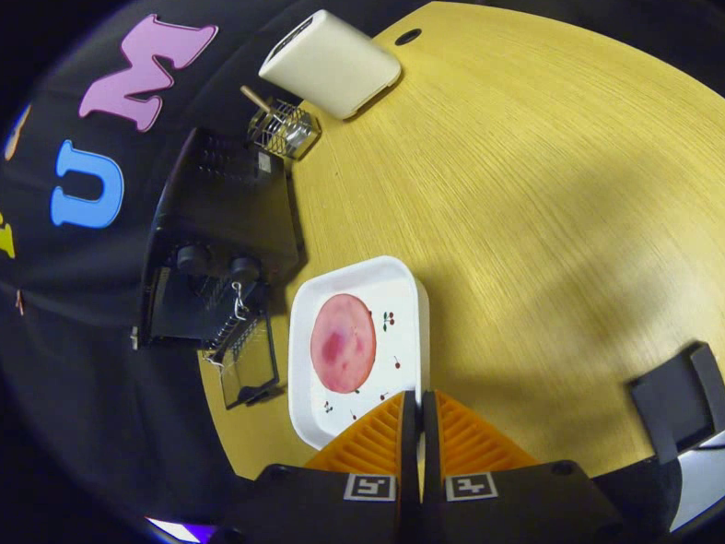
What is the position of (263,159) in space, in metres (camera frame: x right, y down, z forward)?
(-0.166, -0.200, 0.436)

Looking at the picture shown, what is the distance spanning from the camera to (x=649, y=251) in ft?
0.39

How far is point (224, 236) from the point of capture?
303mm

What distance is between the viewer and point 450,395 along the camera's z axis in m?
0.21

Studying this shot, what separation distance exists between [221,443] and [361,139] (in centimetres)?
103.0

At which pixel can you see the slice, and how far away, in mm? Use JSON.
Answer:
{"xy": [344, 343], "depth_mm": 215}

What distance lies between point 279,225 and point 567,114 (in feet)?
1.12

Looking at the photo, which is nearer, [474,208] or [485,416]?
[485,416]

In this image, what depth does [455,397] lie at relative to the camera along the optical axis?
0.21 metres

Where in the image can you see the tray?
[408,283]

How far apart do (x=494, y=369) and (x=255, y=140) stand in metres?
0.51

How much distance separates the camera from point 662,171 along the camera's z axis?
111 millimetres

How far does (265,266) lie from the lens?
35.2cm

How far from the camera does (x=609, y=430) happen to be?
117 mm

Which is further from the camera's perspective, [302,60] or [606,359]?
[302,60]

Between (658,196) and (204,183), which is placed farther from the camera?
(204,183)

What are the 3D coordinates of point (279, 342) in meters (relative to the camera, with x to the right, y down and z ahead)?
(-0.122, 0.113, 0.411)

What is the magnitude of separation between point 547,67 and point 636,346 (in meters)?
0.28

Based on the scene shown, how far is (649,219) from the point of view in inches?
4.74
